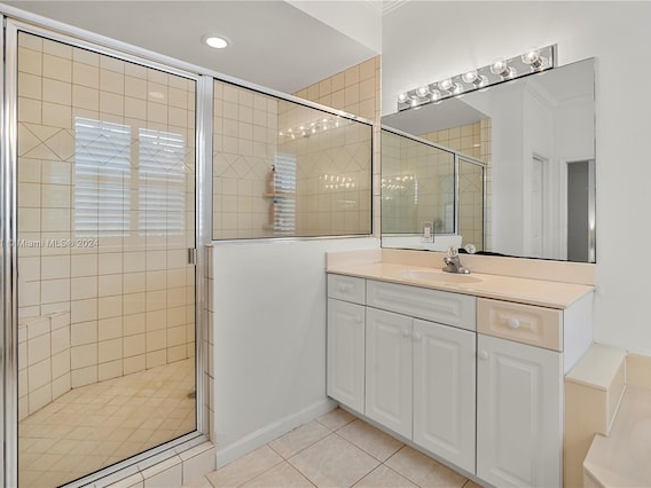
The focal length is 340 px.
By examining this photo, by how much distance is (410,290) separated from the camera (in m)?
1.60

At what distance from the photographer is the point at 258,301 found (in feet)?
5.62

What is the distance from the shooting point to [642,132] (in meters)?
1.43

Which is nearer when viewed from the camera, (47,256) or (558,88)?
(47,256)

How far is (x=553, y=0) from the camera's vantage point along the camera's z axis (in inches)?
65.6

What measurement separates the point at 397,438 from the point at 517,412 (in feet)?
2.34

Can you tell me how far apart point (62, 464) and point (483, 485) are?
172 cm

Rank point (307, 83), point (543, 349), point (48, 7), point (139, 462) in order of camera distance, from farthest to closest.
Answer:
point (307, 83) → point (48, 7) → point (139, 462) → point (543, 349)

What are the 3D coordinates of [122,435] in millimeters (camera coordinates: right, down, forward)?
(-918, 865, 1514)

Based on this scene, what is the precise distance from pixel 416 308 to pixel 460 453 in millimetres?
611

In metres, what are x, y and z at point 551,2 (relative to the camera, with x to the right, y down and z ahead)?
(1.09, -1.17, 1.67)

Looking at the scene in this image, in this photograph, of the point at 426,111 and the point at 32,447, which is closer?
the point at 32,447

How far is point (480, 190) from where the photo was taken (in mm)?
1925

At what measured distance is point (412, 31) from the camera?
7.29 feet

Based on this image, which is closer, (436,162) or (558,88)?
(558,88)

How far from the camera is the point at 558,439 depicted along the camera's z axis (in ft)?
3.94

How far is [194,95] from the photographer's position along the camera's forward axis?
61.8 inches

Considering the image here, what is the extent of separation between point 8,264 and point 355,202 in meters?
1.83

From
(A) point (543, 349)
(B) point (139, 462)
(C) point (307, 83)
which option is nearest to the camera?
(A) point (543, 349)

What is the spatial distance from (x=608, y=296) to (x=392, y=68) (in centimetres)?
181

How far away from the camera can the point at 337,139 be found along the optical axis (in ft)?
7.58

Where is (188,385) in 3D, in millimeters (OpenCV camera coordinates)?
(-666, 687, 1639)

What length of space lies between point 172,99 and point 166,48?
0.99 metres
